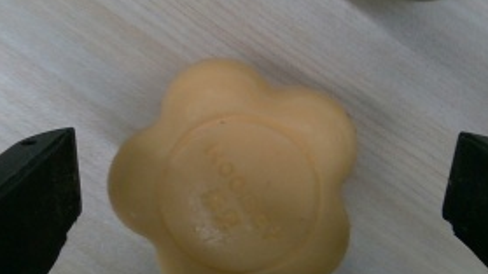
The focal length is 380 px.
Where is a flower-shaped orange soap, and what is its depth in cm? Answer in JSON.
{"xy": [228, 177], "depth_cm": 8.8}
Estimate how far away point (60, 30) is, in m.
0.120
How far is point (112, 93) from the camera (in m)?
0.122
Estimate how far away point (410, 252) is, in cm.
12.7
